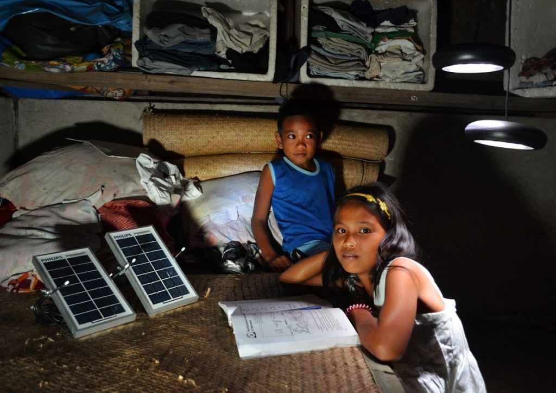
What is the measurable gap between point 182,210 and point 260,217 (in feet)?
1.49

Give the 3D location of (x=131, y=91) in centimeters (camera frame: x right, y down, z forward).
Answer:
(-92, -66, 275)

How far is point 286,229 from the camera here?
2.47 m

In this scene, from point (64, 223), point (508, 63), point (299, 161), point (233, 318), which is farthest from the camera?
point (299, 161)

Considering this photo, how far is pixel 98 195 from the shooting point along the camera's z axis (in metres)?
2.16

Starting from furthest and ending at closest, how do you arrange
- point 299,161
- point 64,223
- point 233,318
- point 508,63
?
1. point 299,161
2. point 64,223
3. point 508,63
4. point 233,318

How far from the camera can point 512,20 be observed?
2.85 m

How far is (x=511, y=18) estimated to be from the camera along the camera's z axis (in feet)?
9.35

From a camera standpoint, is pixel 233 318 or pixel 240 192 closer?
pixel 233 318

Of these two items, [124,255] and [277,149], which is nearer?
[124,255]

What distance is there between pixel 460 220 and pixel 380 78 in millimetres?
1297

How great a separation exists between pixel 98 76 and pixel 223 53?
0.72 metres

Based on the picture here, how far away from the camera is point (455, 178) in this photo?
10.7ft

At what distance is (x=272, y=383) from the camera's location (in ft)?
3.83

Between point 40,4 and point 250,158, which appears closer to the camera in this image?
point 40,4

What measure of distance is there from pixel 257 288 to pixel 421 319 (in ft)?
2.38

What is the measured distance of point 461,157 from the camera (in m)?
3.26

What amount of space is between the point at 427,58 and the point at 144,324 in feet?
7.44

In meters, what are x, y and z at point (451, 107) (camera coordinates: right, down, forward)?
(1.26, -0.65, 3.19)

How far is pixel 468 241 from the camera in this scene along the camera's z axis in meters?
3.31

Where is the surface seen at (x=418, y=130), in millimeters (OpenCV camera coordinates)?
(1020, -482, 3189)

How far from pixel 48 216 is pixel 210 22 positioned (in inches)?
54.0

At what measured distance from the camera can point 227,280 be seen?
197 centimetres
